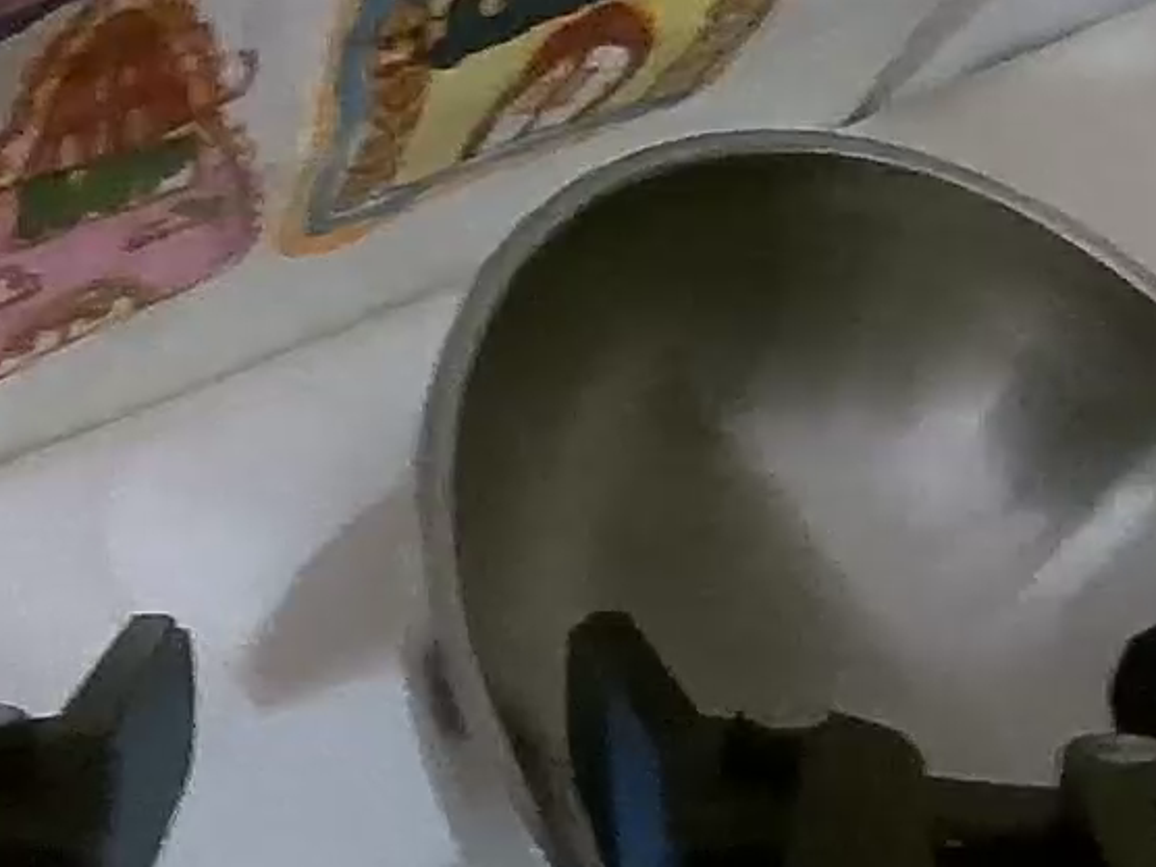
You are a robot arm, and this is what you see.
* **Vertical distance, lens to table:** 17.0 cm
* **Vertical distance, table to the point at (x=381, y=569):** 0.0 cm
